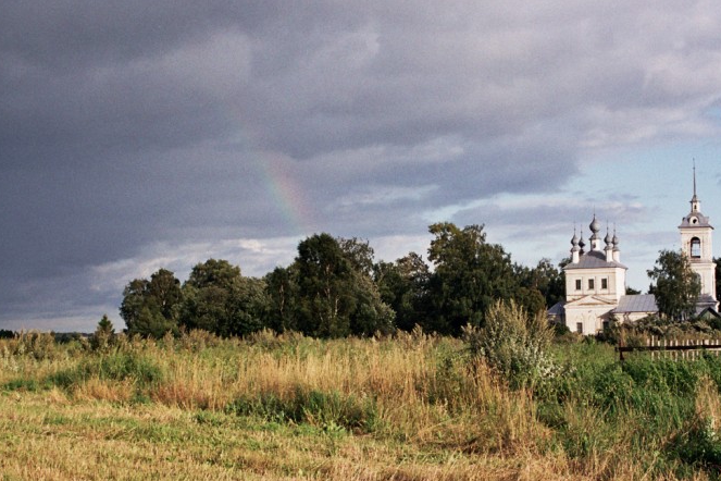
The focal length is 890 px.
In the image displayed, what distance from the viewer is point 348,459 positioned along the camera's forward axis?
951cm

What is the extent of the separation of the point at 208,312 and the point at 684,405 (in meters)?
59.6

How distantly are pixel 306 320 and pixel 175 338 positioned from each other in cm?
2012

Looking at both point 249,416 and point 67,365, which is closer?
point 249,416

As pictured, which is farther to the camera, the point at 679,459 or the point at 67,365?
the point at 67,365

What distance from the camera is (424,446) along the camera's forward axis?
10.8 meters

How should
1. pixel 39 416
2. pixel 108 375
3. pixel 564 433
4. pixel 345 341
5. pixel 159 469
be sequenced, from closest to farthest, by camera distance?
pixel 159 469 < pixel 564 433 < pixel 39 416 < pixel 108 375 < pixel 345 341

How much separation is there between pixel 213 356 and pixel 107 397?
4.24 m

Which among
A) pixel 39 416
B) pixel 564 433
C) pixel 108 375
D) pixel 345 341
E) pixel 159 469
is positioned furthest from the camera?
pixel 345 341

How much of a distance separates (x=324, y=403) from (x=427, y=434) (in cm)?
217

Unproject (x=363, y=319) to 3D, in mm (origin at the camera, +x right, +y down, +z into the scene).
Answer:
(255, 5434, 61451)

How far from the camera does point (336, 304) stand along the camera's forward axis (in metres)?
49.5

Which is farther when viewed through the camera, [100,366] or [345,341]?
[345,341]

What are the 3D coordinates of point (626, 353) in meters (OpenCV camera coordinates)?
(5.43, 2.31, 17.83)

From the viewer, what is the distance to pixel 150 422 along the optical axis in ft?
40.7

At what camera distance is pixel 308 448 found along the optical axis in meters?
10.4

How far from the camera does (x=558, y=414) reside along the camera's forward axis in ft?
38.5

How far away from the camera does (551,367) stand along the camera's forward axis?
13.9 metres

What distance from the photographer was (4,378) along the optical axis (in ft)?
62.5

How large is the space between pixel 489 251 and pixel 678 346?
6102 centimetres

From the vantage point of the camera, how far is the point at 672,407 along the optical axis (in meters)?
11.2

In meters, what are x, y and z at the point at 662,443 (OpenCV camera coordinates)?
(3.48, 2.34, 10.02)

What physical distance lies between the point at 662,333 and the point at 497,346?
102 feet
